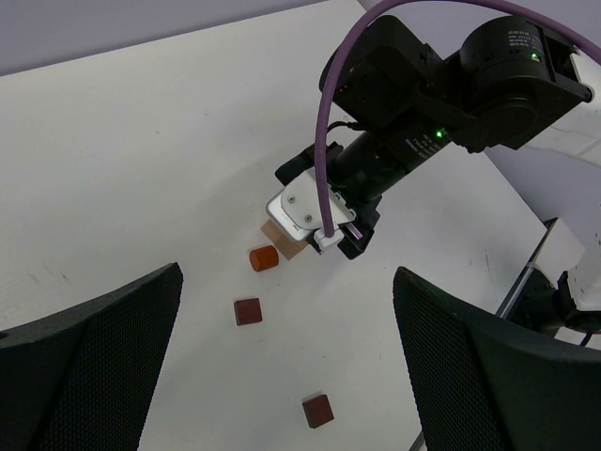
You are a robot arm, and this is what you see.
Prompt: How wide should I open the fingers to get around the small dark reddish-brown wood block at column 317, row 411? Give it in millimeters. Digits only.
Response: 31

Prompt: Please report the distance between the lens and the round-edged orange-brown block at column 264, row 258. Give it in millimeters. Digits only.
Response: 476

